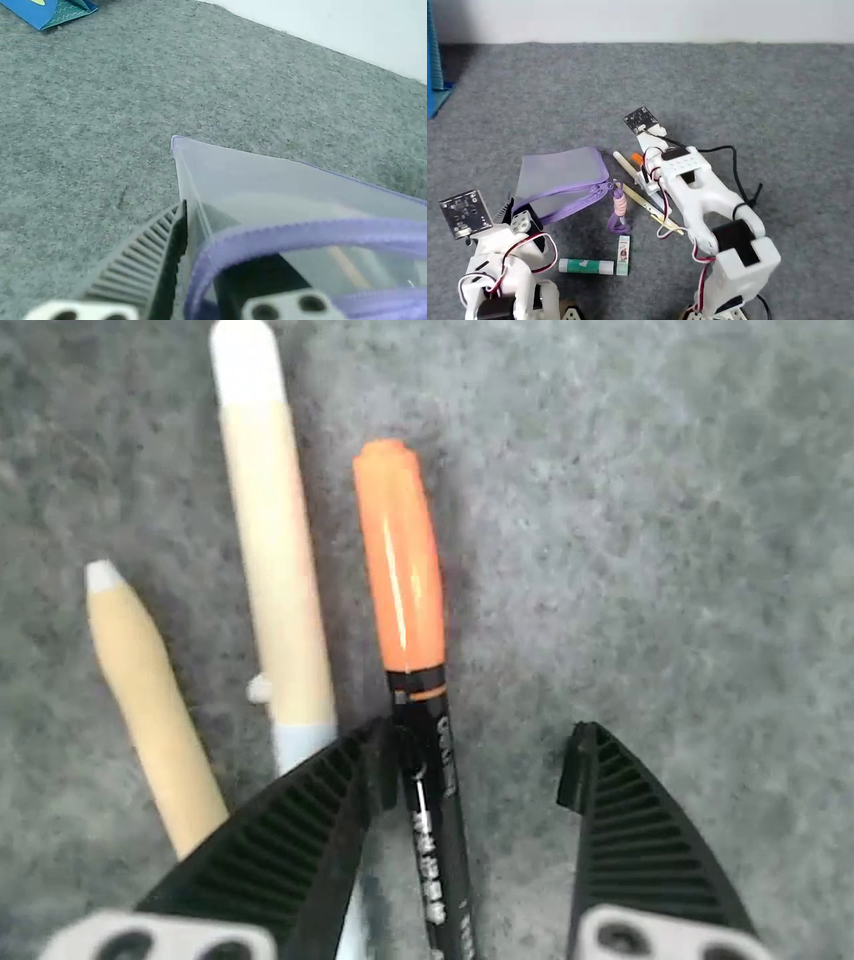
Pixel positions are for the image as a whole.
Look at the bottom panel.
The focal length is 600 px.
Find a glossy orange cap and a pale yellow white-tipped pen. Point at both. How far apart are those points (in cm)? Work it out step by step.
Glossy orange cap: pixel (402, 587), depth ≈ 10.8 cm
Pale yellow white-tipped pen: pixel (135, 681), depth ≈ 11.2 cm
Gap in the image plane ≈ 5.3 cm
Depth gap = 11.2 - 10.8 = 0.4 cm
Total distance = sqrt(gap in the image plane^2 + depth gap^2) = sqrt(5.3^2 + 0.4^2) = 5.3 cm
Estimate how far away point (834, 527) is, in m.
0.126
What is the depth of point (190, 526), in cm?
11.7
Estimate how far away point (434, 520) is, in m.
0.120
